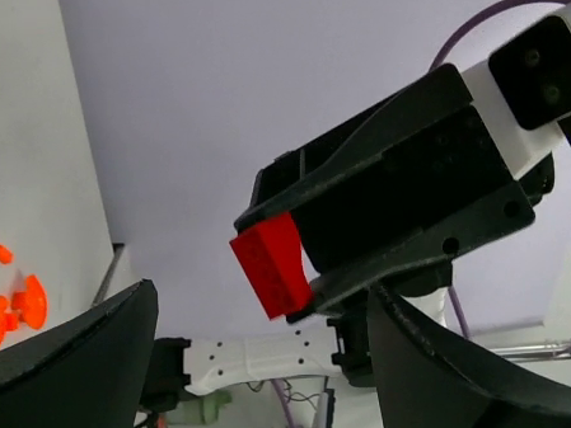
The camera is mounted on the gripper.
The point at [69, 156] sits 68 cm from the camera.
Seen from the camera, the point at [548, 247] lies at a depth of 95 cm.
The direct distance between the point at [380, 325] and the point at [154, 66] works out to 71 cm.
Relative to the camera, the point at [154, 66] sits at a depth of 76 cm.
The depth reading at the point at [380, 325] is 13 cm.
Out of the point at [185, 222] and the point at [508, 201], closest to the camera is the point at [508, 201].
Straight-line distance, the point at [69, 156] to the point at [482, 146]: 59 cm.
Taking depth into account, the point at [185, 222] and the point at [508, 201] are 72 cm apart.
